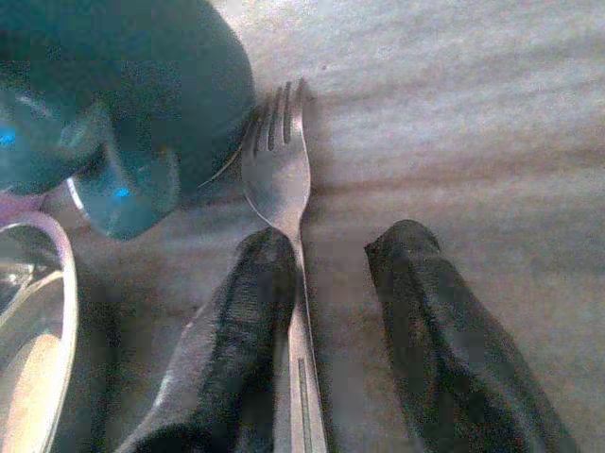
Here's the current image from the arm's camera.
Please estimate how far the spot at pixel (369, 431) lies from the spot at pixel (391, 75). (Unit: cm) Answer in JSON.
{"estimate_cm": 9.9}
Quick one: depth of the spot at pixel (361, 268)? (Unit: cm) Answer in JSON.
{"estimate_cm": 9.9}
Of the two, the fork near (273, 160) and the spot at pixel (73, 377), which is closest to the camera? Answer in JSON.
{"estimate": "spot at pixel (73, 377)"}
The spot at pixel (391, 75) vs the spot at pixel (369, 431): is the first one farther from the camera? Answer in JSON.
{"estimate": true}
